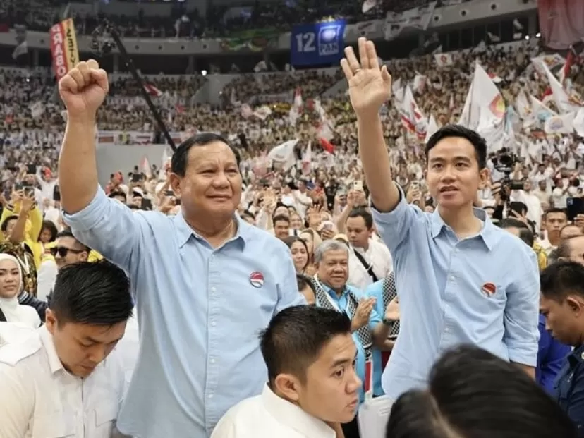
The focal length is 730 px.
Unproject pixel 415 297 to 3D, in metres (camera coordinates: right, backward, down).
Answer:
(0.42, -2.47, 0.27)

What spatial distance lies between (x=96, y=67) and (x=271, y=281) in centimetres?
81

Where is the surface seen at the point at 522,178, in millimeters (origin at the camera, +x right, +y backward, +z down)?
(3738, -11805, -664)

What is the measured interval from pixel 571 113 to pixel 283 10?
87.0ft

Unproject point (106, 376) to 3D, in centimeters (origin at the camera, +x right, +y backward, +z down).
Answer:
(-56, -220, 48)

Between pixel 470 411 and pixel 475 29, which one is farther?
pixel 475 29

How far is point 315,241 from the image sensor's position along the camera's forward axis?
19.6 feet

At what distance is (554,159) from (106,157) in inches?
746

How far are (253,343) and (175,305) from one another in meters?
0.26

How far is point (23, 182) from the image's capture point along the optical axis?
12125 millimetres

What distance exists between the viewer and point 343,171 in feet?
63.5

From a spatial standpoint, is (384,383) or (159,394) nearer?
(159,394)

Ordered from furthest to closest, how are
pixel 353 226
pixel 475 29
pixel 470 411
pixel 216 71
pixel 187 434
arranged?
pixel 216 71, pixel 475 29, pixel 353 226, pixel 187 434, pixel 470 411

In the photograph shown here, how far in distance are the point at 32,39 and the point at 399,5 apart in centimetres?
1730

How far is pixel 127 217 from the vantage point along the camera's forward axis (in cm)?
210

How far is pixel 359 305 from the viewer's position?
3.66 meters

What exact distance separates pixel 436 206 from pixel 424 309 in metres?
0.37

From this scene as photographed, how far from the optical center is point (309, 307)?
2.01 meters

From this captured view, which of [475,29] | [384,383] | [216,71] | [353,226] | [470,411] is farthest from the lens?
[216,71]

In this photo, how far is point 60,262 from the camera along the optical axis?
400 cm

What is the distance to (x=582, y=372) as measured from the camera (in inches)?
99.7

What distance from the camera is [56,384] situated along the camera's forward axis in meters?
2.01
